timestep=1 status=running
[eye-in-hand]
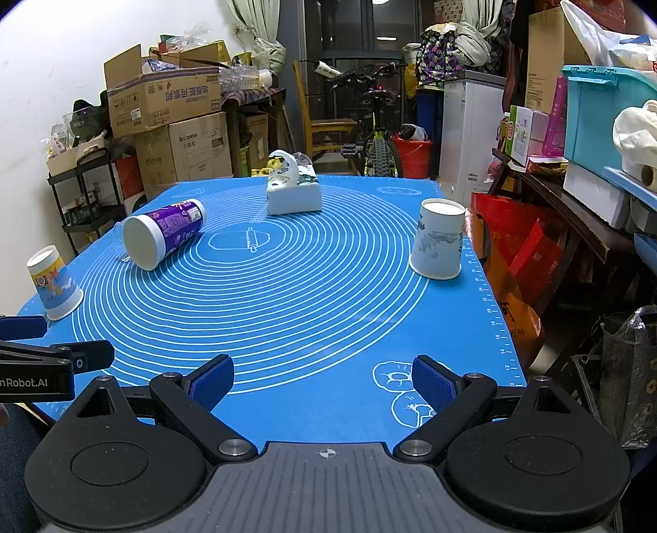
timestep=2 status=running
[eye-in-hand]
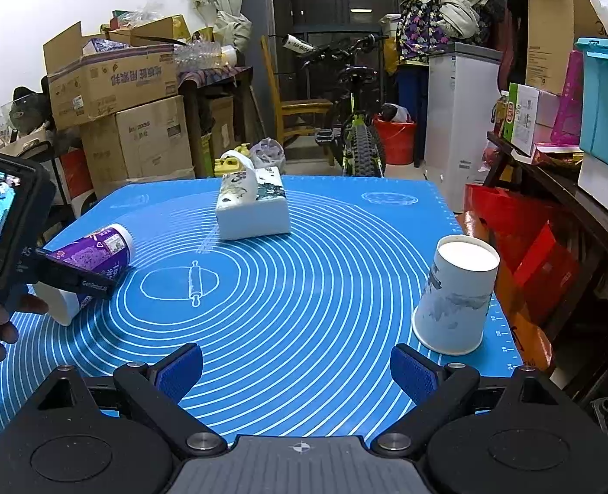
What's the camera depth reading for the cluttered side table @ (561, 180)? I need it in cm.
59.2cm.

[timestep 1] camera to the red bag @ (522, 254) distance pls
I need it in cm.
78.8cm.

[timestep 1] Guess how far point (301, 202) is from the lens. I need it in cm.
49.6cm.

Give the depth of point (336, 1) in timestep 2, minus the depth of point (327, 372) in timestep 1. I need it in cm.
222.3cm.

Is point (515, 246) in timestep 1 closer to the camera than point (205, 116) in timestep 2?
Yes.

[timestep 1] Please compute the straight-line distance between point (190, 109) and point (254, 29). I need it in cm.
110.1cm.

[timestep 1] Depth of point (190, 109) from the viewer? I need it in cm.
103.1cm.

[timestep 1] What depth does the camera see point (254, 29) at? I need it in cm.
147.4cm.

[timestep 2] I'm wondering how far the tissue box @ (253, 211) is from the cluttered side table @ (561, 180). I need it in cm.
72.7cm.

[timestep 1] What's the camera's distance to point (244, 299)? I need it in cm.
32.3cm.

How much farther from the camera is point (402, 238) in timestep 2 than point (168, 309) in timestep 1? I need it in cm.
8.1cm.

